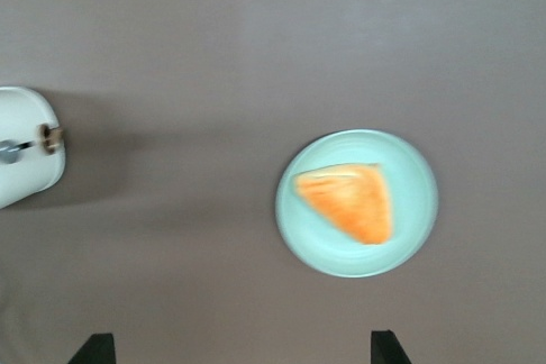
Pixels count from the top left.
**What's the planar correction from the current tool axis to the button at [10, 151]?**
25.6 centimetres left / 4.6 centimetres up

**How far is it, along the gripper's heading, from the fingertips to the button at [10, 151]?**
28.2 centimetres

